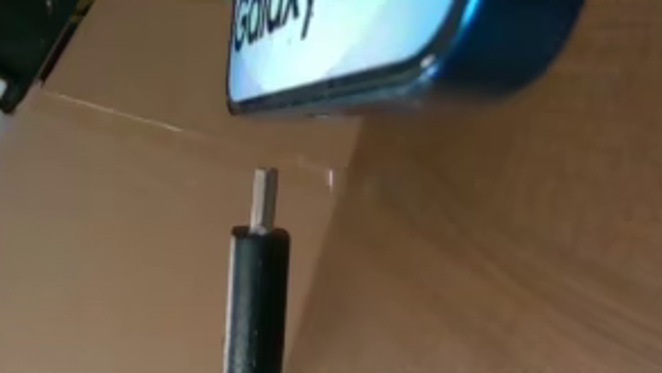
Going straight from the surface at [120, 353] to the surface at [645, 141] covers 60.6 cm.
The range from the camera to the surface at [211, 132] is 79.7 cm.
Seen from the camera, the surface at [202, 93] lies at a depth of 78.8 cm.
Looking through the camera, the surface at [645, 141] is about 41.2 cm away.
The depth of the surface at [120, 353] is 81.0 cm.
